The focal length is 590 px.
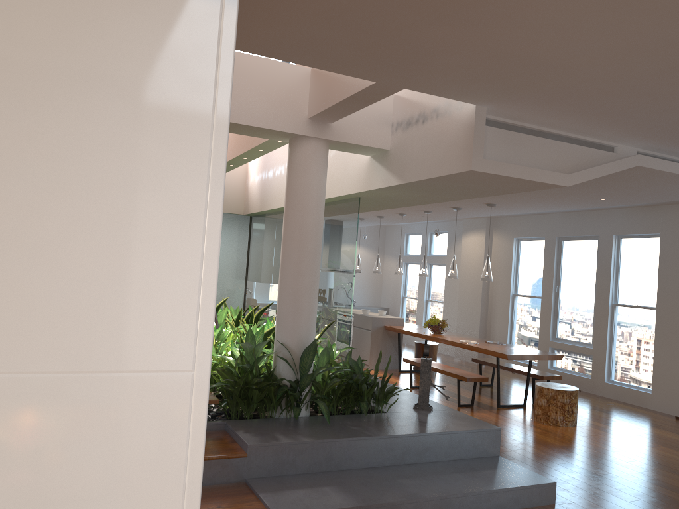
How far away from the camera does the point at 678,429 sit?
6.70 metres

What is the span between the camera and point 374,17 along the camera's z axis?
2706 millimetres

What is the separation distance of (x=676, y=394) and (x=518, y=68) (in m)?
6.05

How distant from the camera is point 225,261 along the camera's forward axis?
879cm

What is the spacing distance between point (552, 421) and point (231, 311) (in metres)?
4.15

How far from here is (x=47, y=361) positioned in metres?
0.98

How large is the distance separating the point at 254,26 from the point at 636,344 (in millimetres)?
7293

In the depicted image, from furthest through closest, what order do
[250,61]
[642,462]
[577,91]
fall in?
[642,462] → [250,61] → [577,91]

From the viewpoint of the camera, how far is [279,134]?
4666 millimetres

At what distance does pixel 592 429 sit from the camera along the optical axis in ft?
21.1

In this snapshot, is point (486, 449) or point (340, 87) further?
point (486, 449)

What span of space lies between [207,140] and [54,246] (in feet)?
1.06

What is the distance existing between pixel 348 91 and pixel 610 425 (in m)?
5.05

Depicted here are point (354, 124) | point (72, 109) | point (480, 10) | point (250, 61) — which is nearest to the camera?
point (72, 109)

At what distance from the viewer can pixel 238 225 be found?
8.88 m

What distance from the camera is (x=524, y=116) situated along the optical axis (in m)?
4.13

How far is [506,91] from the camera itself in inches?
143

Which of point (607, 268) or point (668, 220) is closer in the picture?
point (668, 220)

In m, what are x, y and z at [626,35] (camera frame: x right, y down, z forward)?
(1.32, -1.01, 2.71)

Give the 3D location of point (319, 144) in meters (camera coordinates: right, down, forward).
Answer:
(-0.16, -0.88, 4.69)

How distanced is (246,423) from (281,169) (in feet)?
12.7

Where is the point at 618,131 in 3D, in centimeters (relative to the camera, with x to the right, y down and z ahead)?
(206, -91, 435)

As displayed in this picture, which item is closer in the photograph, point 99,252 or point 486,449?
point 99,252
